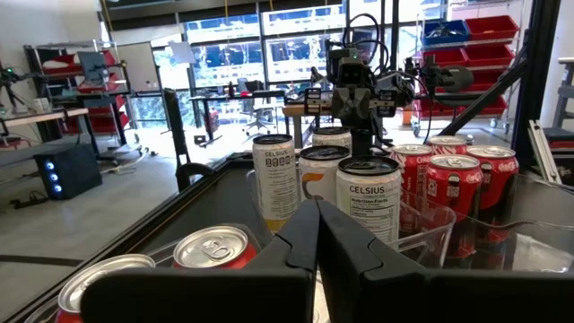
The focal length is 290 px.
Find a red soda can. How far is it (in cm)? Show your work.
Location: (216, 247)
Endpoints: (176, 246), (254, 247)
Size in the image = √((254 - 176)² + (247 - 246)²) = 78 px
Physical size ≈ 6.5 cm
Distance from the camera = focal length · physical size / size in the image = 290 · 6.5 / 78 = 24.2 cm
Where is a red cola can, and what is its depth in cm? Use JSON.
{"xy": [411, 155], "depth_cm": 40.4}
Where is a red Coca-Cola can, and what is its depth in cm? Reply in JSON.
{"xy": [453, 180], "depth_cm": 35.2}
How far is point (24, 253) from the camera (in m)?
2.072
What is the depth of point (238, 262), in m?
0.234
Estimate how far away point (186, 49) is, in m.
4.085
